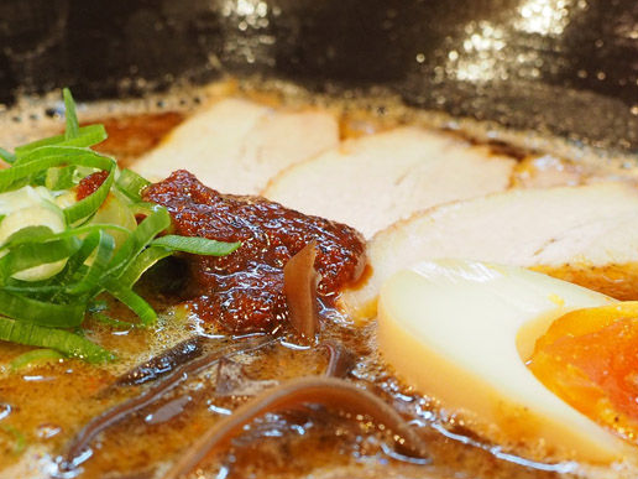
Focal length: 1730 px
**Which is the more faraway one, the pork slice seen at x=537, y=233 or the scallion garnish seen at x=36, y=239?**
pork slice

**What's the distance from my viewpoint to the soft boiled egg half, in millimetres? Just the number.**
209

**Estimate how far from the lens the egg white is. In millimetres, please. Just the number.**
208

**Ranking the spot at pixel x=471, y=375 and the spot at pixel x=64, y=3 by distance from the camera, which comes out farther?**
spot at pixel x=64, y=3

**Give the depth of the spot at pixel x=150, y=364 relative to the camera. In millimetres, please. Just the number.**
217

